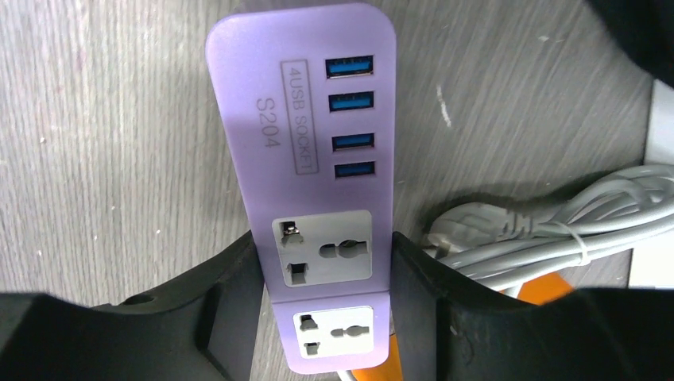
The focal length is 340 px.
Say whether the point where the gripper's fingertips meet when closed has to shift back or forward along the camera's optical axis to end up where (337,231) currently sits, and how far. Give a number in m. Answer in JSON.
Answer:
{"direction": "back", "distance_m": 0.033}

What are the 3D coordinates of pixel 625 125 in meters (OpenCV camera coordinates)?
(0.170, -0.040, 0.198)

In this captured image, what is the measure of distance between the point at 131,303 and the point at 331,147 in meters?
0.062

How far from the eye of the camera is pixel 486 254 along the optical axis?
181 millimetres

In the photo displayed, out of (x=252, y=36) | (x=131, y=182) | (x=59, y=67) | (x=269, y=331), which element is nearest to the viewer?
(x=252, y=36)

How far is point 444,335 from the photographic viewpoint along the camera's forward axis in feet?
0.232

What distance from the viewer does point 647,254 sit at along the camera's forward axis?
257mm

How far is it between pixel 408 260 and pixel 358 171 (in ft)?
0.104

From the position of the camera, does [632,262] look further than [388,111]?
Yes

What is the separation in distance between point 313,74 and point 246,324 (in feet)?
0.263

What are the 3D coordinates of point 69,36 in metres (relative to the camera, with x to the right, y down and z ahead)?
(-0.089, -0.054, 0.115)

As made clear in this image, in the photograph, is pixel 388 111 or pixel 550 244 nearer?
pixel 388 111

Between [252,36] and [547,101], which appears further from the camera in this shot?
[547,101]

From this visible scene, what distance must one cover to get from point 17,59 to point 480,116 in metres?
0.188

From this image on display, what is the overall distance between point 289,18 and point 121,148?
96mm

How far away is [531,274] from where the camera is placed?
178 millimetres

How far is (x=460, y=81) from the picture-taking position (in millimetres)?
158

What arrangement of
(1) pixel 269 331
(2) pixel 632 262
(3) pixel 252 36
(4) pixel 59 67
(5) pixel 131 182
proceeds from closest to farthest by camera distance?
(3) pixel 252 36 < (4) pixel 59 67 < (5) pixel 131 182 < (1) pixel 269 331 < (2) pixel 632 262

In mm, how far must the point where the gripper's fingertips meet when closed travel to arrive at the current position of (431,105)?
78

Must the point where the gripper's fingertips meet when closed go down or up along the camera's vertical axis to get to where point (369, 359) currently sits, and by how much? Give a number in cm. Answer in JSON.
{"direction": "down", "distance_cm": 5.7}

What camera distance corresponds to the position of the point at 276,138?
3.82 inches

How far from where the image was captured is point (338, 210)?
0.366 ft

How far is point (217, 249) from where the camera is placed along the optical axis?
0.170 meters

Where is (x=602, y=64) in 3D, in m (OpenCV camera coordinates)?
(0.137, -0.066, 0.173)

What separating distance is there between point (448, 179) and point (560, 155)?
0.071 metres

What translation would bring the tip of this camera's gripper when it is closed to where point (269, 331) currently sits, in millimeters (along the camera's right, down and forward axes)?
(-35, 65, 59)

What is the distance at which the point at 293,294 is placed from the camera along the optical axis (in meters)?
0.131
